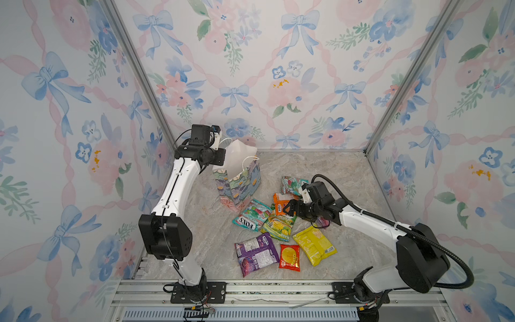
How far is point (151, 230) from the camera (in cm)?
45.0
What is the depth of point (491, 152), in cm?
59.0
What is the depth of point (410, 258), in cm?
43.2
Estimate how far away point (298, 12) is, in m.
0.748
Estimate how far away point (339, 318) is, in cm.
71.1
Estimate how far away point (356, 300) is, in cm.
73.5
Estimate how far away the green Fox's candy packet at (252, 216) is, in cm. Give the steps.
Edges: (244, 228), (261, 203)
Real size ≈ 14.0 cm
Size in the image = sqrt((261 - 244)^2 + (228 - 203)^2) = 30 px
Focal length ≈ 200 px
Depth = focal length * real size / size in the image = 200 * 14.0 / 30 = 93.3 cm
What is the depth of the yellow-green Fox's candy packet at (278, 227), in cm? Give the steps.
Edges: (265, 223), (291, 231)
Real size ≈ 11.9 cm
Size in the image = sqrt((291 - 265)^2 + (231 - 223)^2) = 27 px
Depth = focal length * real size / size in the image = 200 * 11.9 / 27 = 88.1 cm
